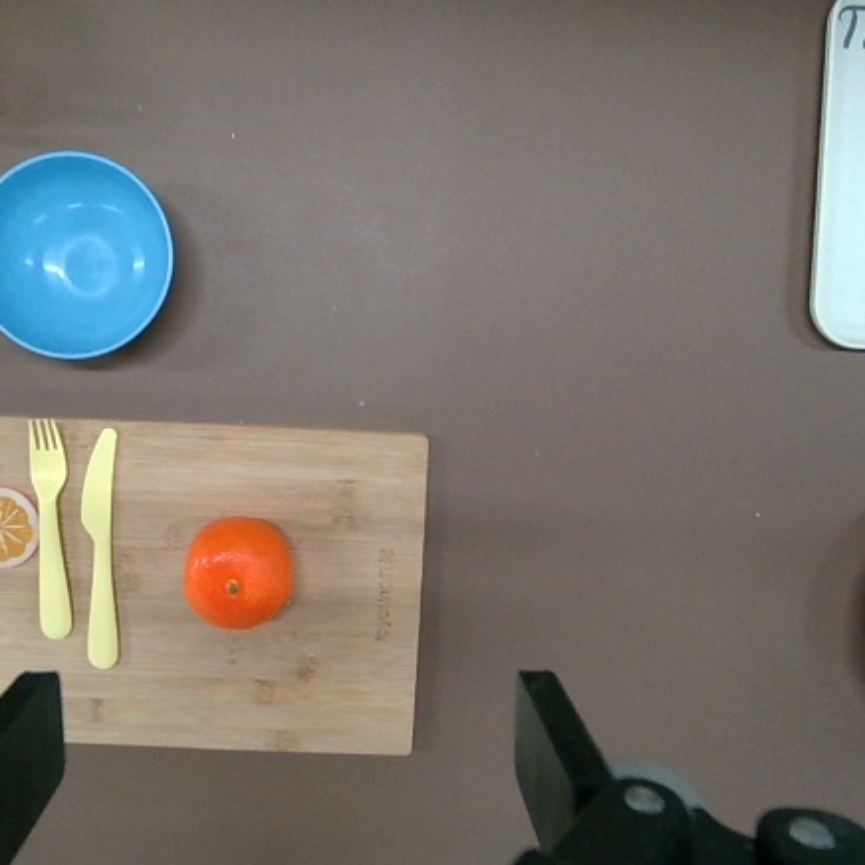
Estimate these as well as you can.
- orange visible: yes
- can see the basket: no
